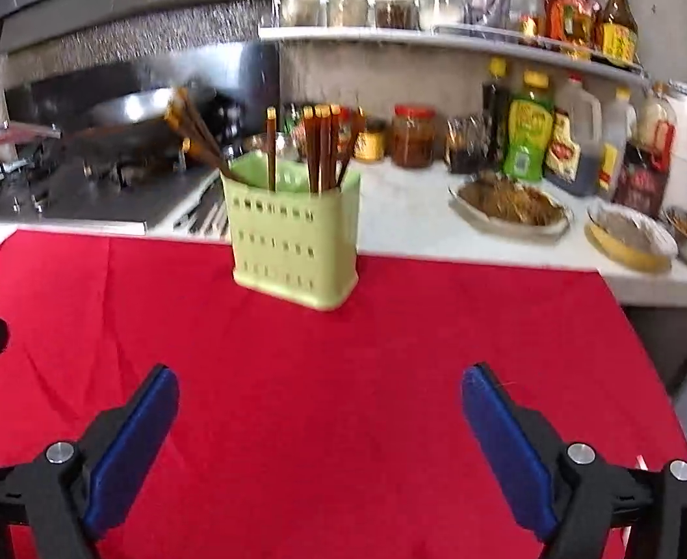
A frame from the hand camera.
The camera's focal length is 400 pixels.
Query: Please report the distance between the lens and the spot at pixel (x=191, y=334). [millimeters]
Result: 396 millimeters
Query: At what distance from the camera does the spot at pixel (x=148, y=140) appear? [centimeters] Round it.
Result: 62 centimeters
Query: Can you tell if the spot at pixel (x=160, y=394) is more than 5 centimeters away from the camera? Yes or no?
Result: yes
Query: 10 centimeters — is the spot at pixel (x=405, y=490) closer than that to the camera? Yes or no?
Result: no
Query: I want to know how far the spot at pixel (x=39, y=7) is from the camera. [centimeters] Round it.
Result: 65 centimeters
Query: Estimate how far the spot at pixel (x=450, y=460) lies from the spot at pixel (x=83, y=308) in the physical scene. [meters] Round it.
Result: 0.43 meters
